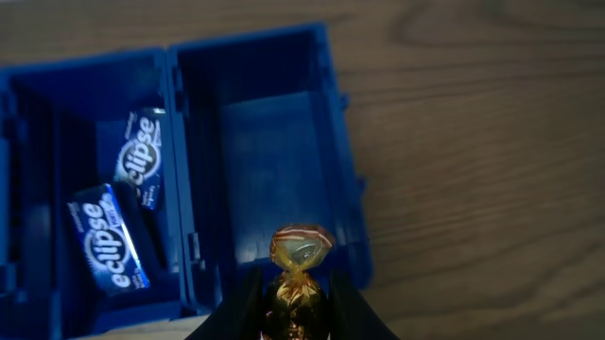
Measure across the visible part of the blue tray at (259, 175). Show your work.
Physical size ~ 17.3 cm
Edges: (149, 49), (188, 316)
Apparent size = sqrt((188 - 149)**2 + (316 - 49)**2) = 270 px
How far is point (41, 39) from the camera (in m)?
0.278
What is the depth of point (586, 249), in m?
0.251
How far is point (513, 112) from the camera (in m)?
0.275
